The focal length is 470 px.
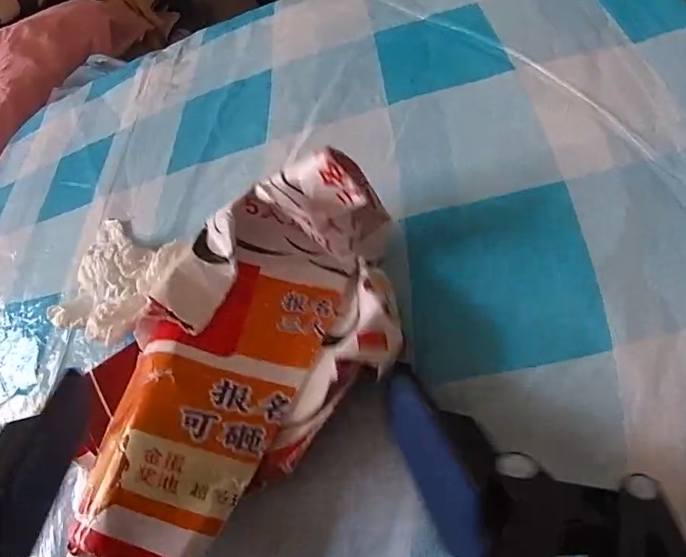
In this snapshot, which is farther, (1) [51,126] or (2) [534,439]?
(1) [51,126]

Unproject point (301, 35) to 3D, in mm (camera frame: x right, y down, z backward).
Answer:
(-20, -146, -259)

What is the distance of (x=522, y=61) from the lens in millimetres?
182

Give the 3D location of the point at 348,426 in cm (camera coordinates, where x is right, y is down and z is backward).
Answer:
(0.3, 4.3, -13.5)

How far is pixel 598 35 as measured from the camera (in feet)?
0.564

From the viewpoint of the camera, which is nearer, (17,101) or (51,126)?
(51,126)

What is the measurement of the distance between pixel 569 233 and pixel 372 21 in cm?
17.1

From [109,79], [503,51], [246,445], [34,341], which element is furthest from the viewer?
[109,79]

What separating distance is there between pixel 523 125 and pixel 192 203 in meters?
0.154

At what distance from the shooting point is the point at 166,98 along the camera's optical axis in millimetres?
283

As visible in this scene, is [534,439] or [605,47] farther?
[605,47]

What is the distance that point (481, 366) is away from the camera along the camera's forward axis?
131mm

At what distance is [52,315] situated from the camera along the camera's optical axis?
0.715 ft

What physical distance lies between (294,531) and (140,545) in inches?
1.77

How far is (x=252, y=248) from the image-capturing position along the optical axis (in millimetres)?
124

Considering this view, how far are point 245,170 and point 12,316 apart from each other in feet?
0.557

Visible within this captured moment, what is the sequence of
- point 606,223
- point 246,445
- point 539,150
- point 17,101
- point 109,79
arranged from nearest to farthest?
point 246,445 < point 606,223 < point 539,150 < point 109,79 < point 17,101

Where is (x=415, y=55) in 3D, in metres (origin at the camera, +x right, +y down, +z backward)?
(0.039, -0.106, -0.210)

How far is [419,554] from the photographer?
10.9cm

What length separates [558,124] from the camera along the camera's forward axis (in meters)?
0.160

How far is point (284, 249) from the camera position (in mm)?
126

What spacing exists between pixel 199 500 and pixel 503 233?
11.9 cm

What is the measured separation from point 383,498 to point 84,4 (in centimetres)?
70.8
